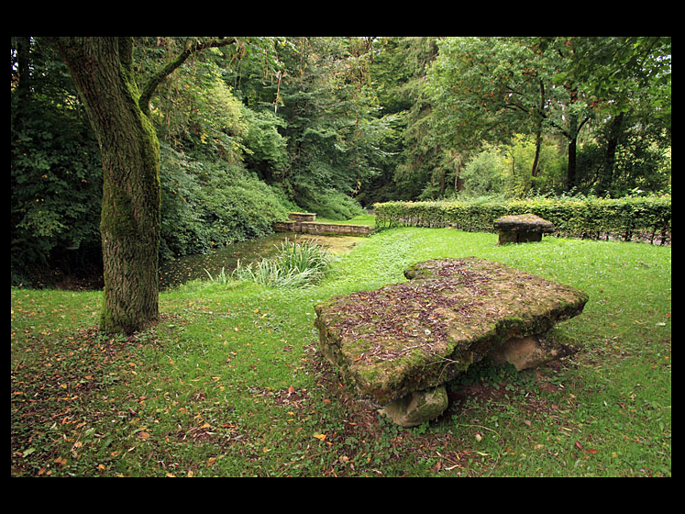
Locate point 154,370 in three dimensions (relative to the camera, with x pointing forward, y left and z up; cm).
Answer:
(339, 182, -110)

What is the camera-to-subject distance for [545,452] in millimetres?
2398

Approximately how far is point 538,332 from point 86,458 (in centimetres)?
365

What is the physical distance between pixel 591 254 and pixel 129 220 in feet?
24.6

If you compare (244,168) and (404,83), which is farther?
(404,83)

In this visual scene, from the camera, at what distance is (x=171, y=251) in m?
10.6

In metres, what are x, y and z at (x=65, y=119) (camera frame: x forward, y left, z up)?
(6.93, 5.49, 2.72)

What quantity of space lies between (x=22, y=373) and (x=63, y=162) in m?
5.56

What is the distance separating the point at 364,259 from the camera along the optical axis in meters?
10.4

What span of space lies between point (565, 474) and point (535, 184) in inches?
650

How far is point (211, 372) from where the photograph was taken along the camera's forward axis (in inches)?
135

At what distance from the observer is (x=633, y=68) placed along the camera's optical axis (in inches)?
175

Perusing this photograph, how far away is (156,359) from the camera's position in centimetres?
355

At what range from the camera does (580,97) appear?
12.1 m

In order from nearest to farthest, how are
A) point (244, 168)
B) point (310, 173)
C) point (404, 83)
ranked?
point (244, 168), point (310, 173), point (404, 83)

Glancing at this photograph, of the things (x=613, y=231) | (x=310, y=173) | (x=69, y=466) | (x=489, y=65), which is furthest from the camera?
(x=310, y=173)

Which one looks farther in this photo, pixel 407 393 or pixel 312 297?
pixel 312 297

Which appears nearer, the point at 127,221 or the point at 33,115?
the point at 127,221

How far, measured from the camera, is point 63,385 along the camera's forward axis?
3.03 m

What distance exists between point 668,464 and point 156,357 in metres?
4.21

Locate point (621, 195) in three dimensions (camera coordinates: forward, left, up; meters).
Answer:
(13.48, -10.68, 2.34)

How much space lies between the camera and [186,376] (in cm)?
334

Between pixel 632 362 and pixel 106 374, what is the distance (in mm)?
4886
